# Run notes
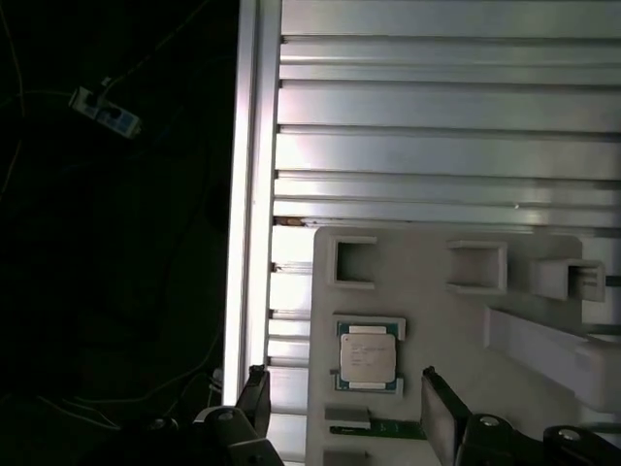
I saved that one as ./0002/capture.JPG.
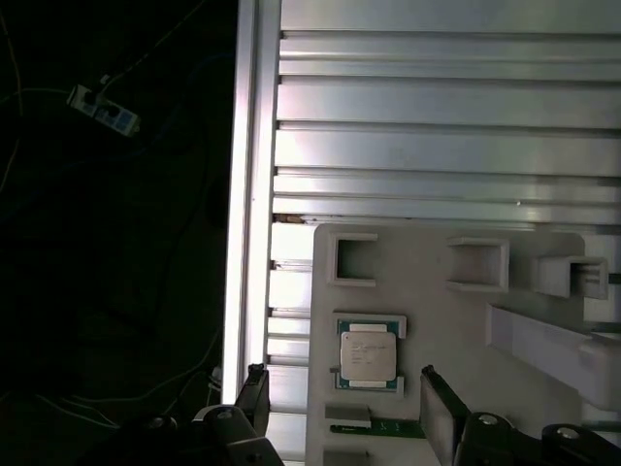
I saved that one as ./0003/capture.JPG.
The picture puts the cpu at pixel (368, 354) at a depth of 296 mm.
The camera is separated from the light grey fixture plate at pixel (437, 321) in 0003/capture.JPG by 308 mm.
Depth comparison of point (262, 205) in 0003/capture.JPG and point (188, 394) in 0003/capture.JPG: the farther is point (188, 394) in 0003/capture.JPG.
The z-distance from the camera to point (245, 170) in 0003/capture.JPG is 327 mm.
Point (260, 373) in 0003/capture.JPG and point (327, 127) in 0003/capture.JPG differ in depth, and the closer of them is point (260, 373) in 0003/capture.JPG.
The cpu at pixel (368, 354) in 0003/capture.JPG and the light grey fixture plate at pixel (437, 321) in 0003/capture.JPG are 63 mm apart.
